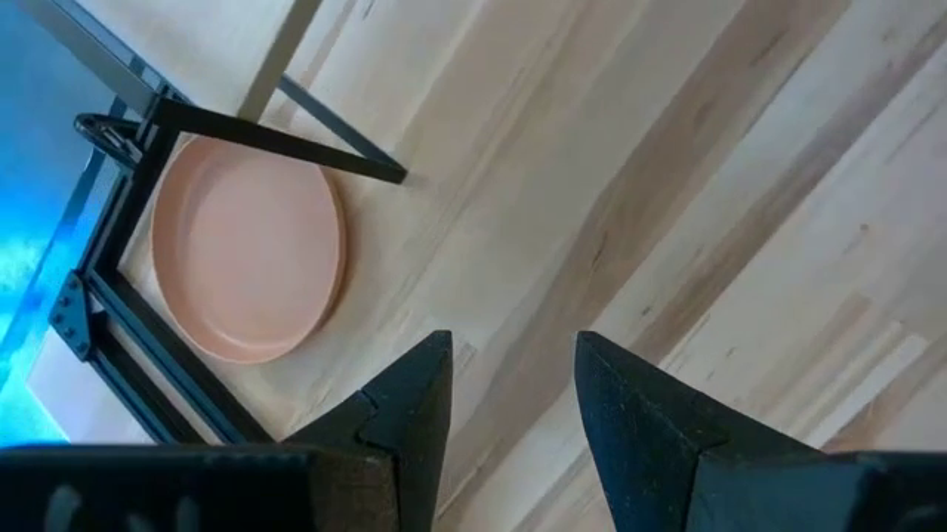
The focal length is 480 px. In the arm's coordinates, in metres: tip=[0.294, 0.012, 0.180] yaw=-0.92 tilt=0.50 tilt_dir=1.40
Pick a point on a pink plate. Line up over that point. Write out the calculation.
Pink plate: pixel (247, 226)
Spot straight below the gripper: (605, 304)
Error right in the picture ≈ -0.276 m
Error up in the picture ≈ 0.055 m
Picture right, in the arm's axes = (cos(yaw), sin(yaw)) = (cos(-0.92), sin(-0.92)) = (0.606, -0.796)
Picture up, in the arm's axes = (-sin(yaw), cos(yaw)) = (0.796, 0.606)
Move = error right × picture right + error up × picture up = -0.276 × (0.606, -0.796) + 0.055 × (0.796, 0.606) = (-0.123, 0.253) m
Target = tip + move = (0.294, 0.012) + (-0.123, 0.253) = (0.171, 0.265) m
Distance to move = √((-0.123)² + 0.253²) = 0.281 m
Lined up already (within 0.02 m)? 0.281 ≥ 0.02, so no
